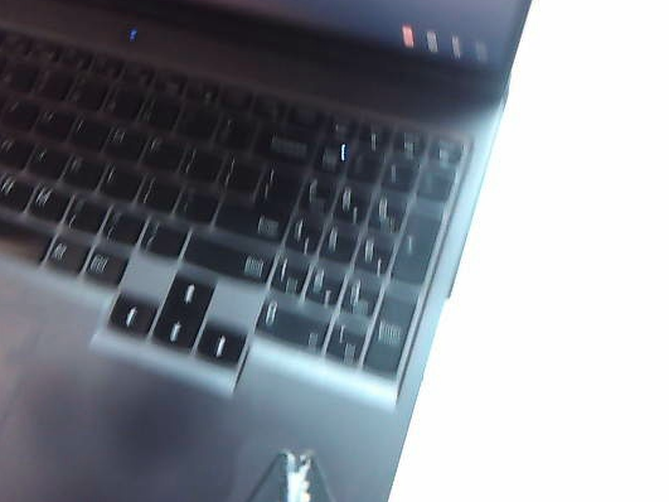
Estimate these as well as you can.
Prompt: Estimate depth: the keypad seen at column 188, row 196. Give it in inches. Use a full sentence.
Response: The keypad seen at column 188, row 196 appears at a camera distance of 10 in.

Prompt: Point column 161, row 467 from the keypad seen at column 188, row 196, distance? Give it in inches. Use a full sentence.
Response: The 3D distance between point column 161, row 467 and the keypad seen at column 188, row 196 comes to 4 in.

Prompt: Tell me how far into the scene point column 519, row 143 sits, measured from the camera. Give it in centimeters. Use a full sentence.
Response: The range from the camera to point column 519, row 143 is 26 cm.

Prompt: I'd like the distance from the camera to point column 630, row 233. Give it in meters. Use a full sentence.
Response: Along the camera's viewing axis, point column 630, row 233 is 0.25 m out.

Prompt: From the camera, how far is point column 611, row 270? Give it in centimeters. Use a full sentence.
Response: Point column 611, row 270 appears at a camera distance of 24 cm.

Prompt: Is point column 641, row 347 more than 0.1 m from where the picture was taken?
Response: yes

